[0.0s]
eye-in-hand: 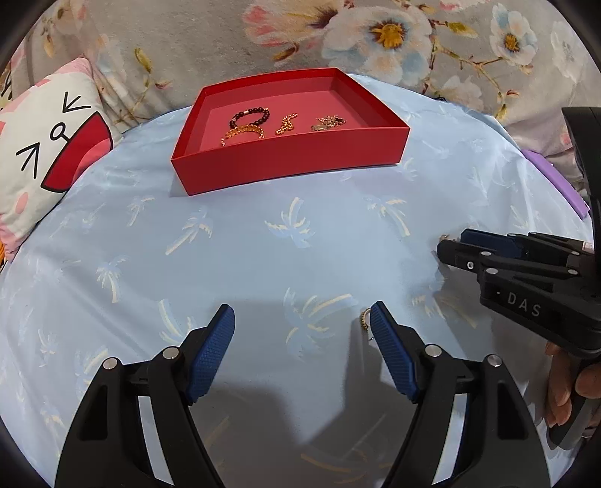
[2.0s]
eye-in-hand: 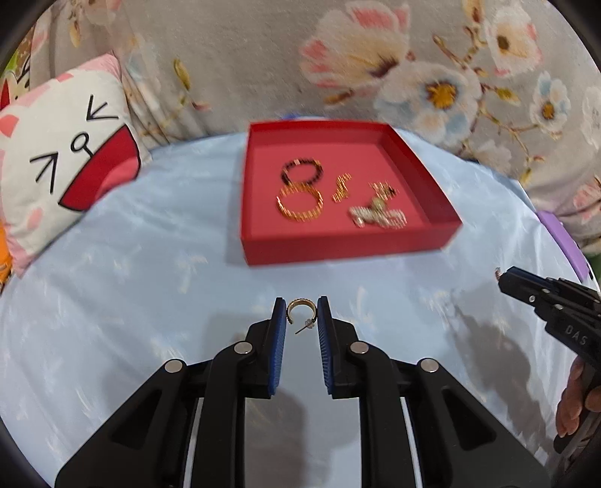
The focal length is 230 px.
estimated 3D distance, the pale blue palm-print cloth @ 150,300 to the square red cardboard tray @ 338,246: 19.5 centimeters.
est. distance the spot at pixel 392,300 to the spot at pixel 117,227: 36.5 centimeters.
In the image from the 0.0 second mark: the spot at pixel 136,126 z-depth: 38.3 centimeters.
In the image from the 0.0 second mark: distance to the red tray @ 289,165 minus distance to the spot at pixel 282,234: 3.8 centimeters.
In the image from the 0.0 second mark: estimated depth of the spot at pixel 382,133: 20.2 centimeters.
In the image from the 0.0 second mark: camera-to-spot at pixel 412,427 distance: 4.0 centimeters.
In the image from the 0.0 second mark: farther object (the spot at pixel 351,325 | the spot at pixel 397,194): The spot at pixel 397,194.
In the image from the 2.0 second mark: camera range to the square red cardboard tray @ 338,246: 21.7 centimeters.
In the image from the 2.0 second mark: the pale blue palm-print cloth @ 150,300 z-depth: 19.0 centimeters.
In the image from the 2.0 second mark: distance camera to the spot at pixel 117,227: 25.5 centimeters.
